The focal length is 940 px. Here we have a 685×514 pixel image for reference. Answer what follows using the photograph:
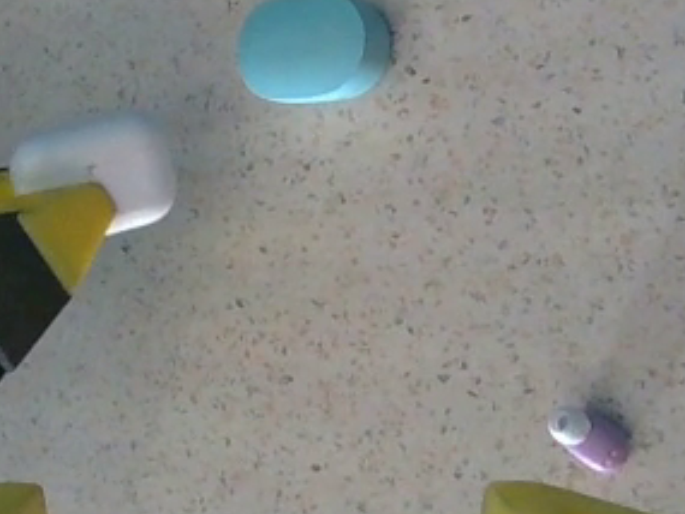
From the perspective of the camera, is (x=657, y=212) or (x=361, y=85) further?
(x=361, y=85)

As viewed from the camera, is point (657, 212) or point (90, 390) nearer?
point (657, 212)

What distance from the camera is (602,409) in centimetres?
32.1

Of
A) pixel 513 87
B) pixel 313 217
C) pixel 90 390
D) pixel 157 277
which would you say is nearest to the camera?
pixel 513 87

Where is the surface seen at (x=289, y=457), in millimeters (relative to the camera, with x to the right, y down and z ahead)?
(-22, 82, 393)

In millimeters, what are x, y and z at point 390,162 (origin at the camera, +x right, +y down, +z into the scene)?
(18, -36, 358)

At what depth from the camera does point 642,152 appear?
0.308 m

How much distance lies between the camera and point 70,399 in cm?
46.6

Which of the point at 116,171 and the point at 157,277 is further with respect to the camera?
the point at 157,277

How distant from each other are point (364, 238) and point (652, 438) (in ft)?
0.401

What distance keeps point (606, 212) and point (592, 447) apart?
7.5cm

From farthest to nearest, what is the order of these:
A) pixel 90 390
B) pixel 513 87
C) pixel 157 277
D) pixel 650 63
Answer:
pixel 90 390
pixel 157 277
pixel 513 87
pixel 650 63

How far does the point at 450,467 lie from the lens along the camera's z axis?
353 mm

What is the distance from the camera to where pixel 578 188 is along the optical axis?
0.320m

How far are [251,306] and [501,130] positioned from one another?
0.132 meters

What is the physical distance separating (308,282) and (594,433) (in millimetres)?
126

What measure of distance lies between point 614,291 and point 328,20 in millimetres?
136

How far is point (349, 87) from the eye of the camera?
34.3cm

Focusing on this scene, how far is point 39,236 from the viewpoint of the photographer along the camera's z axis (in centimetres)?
31.7

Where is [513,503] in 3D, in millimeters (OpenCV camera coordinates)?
(15, 22, 87)

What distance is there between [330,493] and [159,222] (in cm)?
14.1

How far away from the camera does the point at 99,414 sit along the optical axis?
45.5cm

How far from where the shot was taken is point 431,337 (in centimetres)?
35.4
